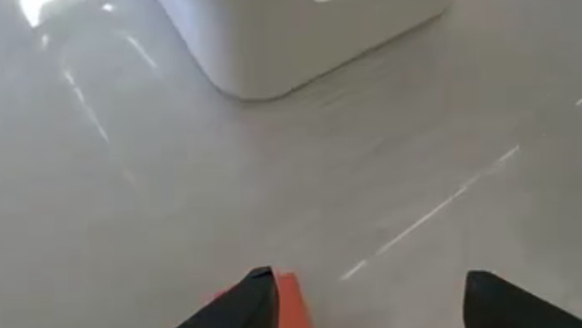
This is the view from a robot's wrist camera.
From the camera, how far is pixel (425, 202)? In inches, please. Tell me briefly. Pixel (425, 202) is at a depth of 8.4 inches.
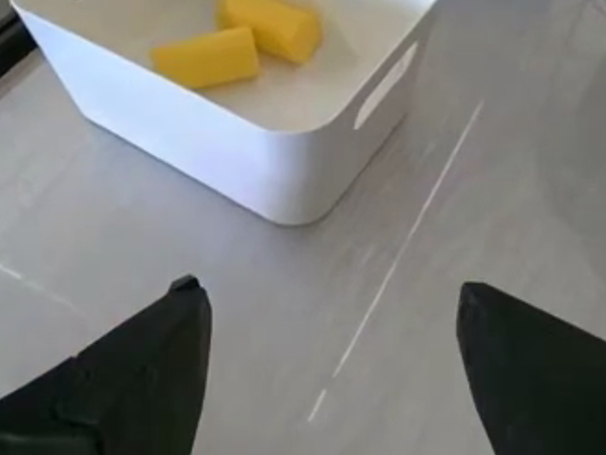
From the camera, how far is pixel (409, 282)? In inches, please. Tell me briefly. Pixel (409, 282) is at a depth of 11.8 inches.
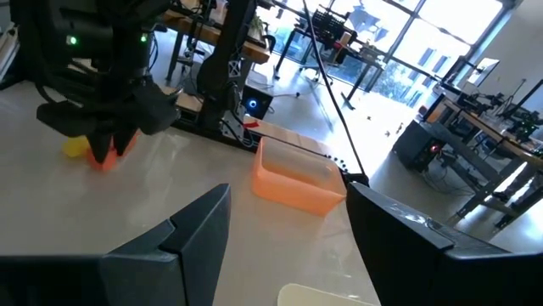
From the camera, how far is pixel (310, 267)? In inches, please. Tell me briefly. Pixel (310, 267) is at a depth of 17.4 inches.
